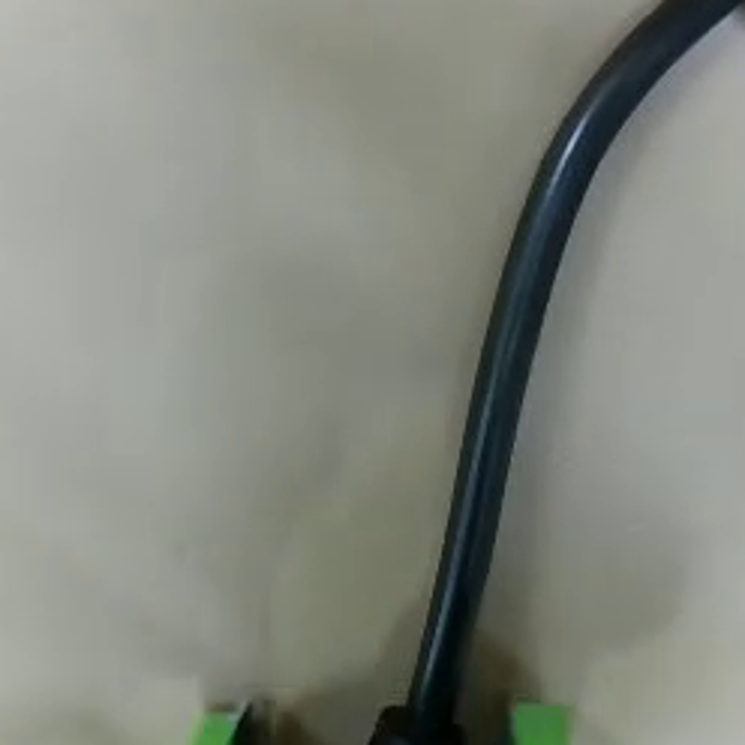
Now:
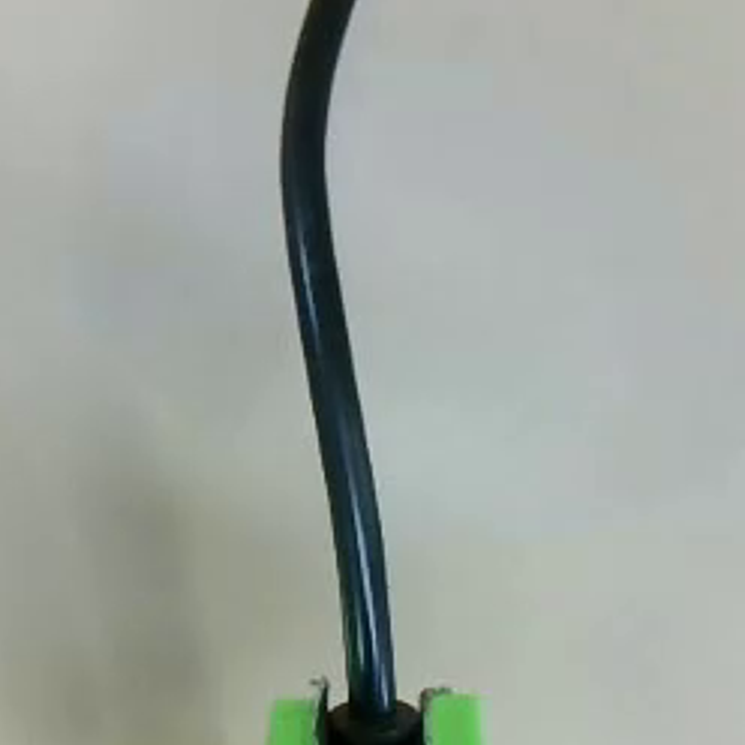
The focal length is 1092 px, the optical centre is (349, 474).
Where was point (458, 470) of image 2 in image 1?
out of view
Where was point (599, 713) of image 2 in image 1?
out of view
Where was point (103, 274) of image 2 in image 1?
out of view
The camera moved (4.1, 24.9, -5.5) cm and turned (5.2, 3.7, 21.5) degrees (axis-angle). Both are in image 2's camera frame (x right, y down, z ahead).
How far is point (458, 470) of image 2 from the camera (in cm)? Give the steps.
In image 1: out of view, so can't triangulate
Depth by eye ~ 26.1 cm
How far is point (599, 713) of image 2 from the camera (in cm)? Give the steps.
In image 1: out of view, so can't triangulate
Depth by eye ~ 28.1 cm
